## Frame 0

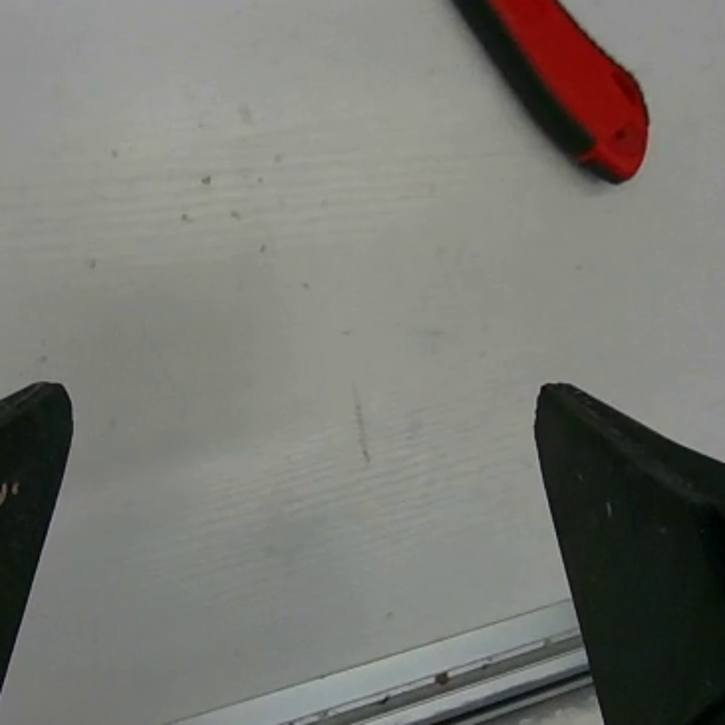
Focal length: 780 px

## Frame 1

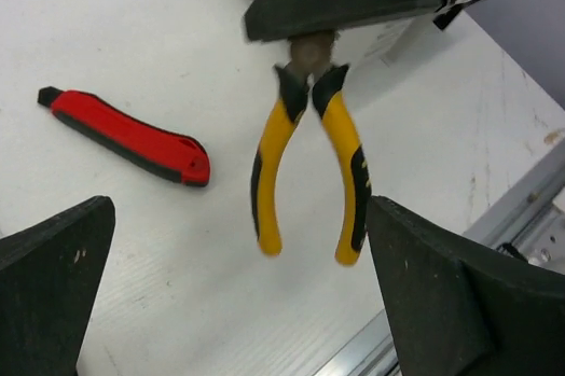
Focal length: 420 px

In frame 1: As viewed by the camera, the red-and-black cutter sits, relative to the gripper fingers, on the left.
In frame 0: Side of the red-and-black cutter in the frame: right.
